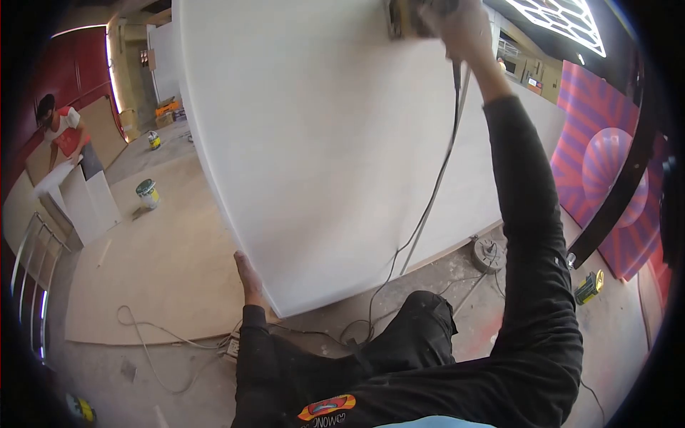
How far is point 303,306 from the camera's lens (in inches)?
31.08

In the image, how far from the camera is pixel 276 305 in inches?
28.03

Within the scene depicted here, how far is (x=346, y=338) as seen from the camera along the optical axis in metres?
0.780

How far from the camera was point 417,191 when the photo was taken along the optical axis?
23.93 inches

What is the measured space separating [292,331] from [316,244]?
46.1 centimetres

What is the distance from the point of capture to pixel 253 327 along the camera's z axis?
1.418 feet

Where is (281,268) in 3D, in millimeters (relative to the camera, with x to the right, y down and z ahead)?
(-169, 159, 601)

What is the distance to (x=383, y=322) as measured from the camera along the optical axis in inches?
32.97

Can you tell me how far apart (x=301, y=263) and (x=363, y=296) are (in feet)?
1.469

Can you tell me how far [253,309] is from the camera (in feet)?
1.515

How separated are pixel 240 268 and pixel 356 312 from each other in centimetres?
57.3

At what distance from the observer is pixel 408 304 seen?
652mm

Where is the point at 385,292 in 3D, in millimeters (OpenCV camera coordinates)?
(200, 363, 943)

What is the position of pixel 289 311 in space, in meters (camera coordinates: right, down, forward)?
(-0.202, 0.385, 0.779)

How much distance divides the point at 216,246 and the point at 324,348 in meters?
0.725

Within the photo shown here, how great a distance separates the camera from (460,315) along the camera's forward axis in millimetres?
825

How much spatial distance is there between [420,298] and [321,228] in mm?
405

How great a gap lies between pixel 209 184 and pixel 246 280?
9.92 inches
